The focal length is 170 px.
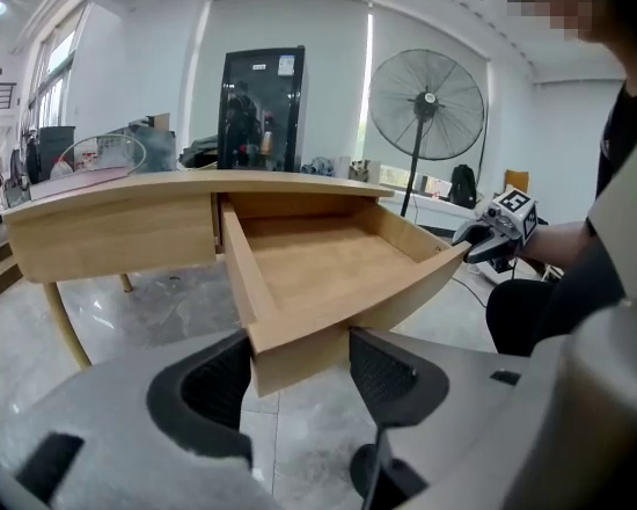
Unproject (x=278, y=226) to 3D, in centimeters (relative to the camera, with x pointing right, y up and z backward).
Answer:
(-6.2, 4.5, -26.5)

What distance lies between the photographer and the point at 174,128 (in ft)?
3.49

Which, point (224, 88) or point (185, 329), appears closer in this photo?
point (185, 329)

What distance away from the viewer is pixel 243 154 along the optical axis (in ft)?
2.29

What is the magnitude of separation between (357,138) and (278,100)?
1237 millimetres

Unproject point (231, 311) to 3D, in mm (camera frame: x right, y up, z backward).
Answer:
(-309, -206, -567)

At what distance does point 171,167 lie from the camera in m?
1.17

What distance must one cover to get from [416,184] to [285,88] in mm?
1802

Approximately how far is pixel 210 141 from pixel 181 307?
49.35 inches

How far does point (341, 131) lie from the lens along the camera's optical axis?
59.71 inches

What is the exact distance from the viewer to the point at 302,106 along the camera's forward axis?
2.279 ft

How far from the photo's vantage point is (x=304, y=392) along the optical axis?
38.4cm

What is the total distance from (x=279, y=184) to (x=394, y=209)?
1742 mm

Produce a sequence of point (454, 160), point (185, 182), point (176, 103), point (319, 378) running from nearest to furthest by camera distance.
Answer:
point (185, 182), point (319, 378), point (176, 103), point (454, 160)

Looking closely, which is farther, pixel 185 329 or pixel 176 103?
pixel 176 103

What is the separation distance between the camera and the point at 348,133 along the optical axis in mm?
1532

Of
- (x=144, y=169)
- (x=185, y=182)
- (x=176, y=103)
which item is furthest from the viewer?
(x=176, y=103)

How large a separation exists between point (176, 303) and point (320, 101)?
77.48 inches

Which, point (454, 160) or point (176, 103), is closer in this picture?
point (176, 103)

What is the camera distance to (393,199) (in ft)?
5.36

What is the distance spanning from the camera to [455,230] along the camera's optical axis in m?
1.86

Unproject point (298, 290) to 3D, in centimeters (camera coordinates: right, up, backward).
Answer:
(-1.9, -3.3, -16.1)

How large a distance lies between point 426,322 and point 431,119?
1231 millimetres
